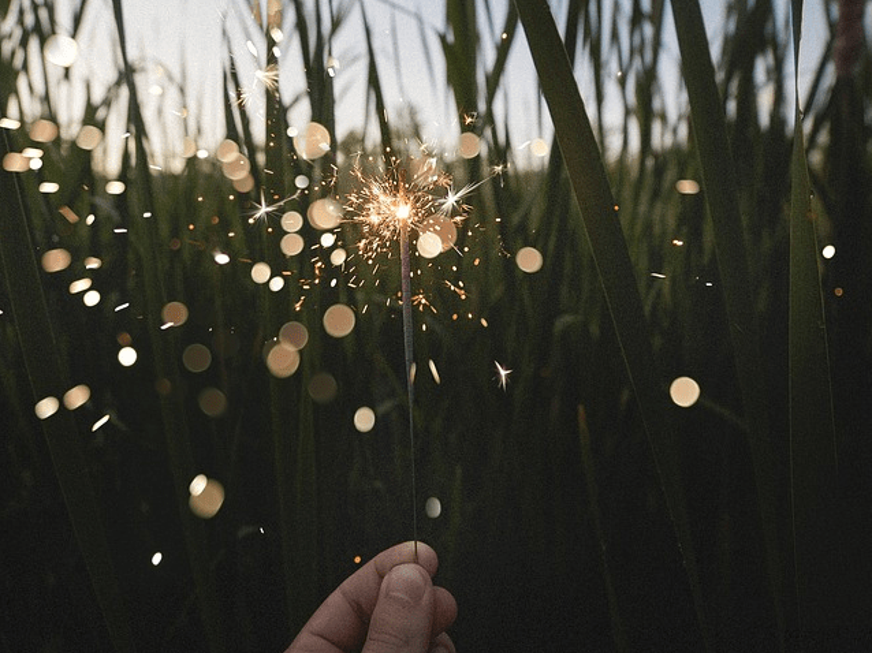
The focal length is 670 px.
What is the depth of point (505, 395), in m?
0.286
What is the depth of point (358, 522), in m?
0.290
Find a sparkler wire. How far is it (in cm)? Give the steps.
Location: (409, 376)
Opposite edges: (403, 223), (417, 562)
Apparent span = √((417 − 403)² + (562 − 223)²) = 339 px
Actual span ≈ 10.0 cm
Depth = focal length × actual span ÷ apparent span = 670 × 10.0 ÷ 339 = 19.8 cm
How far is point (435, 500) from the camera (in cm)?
28.4
